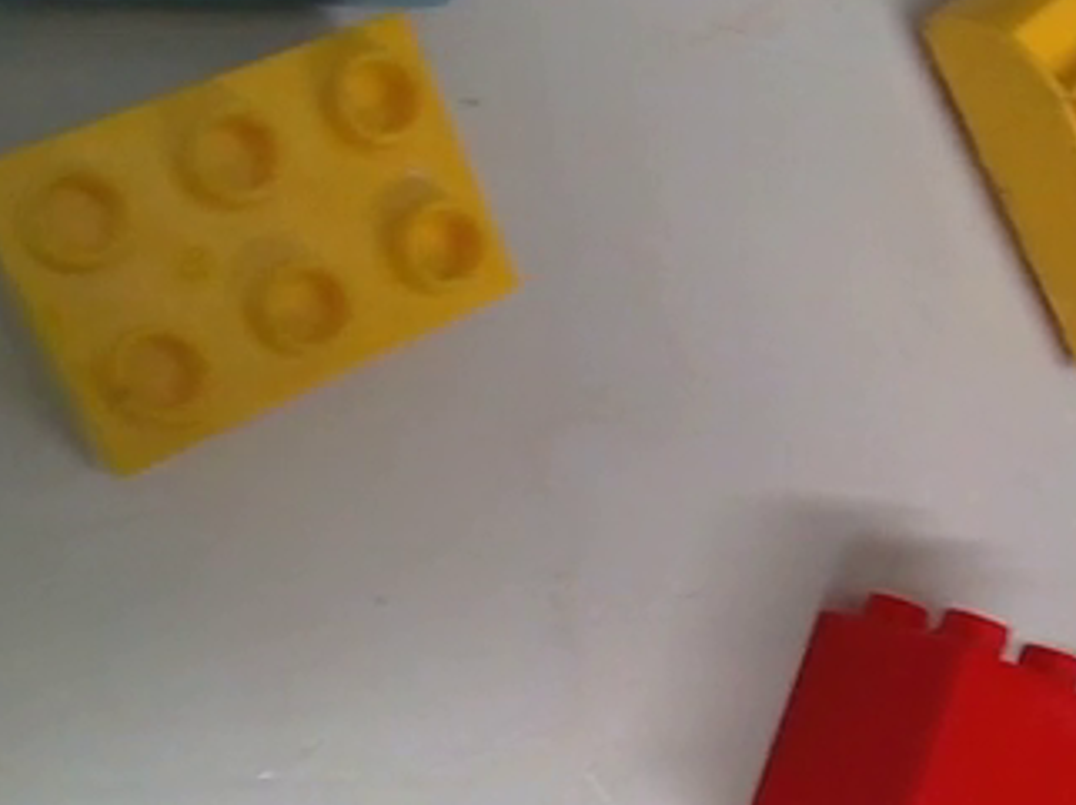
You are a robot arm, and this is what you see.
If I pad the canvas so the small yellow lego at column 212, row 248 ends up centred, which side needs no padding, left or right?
right
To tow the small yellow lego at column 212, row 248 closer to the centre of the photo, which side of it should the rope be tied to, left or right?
right
